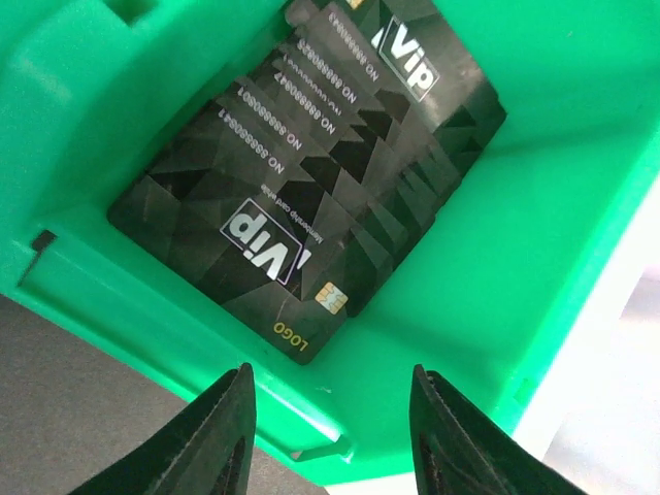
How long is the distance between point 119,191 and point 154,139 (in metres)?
0.019

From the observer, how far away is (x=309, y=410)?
0.113 meters

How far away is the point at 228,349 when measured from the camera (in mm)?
105

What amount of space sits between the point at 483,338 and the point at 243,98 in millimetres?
104

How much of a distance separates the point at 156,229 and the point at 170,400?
6.2cm

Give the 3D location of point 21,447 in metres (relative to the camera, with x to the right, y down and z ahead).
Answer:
(-0.096, 0.061, 0.124)

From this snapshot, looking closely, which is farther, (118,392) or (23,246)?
(118,392)

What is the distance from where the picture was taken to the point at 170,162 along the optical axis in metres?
0.126

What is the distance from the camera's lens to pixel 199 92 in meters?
0.125

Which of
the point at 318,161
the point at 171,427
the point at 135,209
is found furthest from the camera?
the point at 318,161

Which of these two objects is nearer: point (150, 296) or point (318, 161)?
point (150, 296)

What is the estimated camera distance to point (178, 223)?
0.128 m

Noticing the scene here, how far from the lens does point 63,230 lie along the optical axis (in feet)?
0.280

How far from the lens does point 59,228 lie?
0.278 feet

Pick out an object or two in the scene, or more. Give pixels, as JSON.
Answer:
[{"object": "green bin", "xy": [578, 259]}]

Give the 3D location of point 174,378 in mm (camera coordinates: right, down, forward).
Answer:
(-39, 32, 100)

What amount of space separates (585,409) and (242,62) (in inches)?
10.10

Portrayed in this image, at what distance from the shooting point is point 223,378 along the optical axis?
82 millimetres
